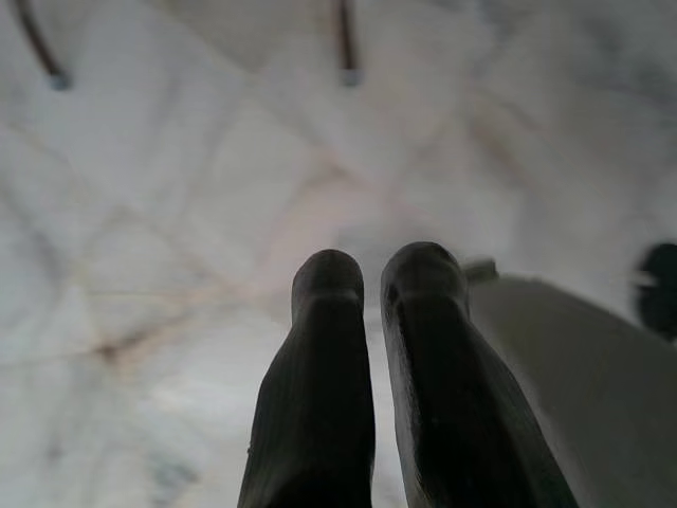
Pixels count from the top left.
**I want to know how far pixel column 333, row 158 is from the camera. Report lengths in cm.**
61.5

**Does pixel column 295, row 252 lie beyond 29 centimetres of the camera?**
yes

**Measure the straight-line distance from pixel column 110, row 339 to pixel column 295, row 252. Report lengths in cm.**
35.6

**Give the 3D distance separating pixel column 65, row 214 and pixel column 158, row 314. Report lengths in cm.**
25.5

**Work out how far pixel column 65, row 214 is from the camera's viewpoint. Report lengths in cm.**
73.7

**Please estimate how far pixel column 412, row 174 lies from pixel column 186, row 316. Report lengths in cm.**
40.5

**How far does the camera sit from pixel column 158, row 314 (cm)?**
68.1

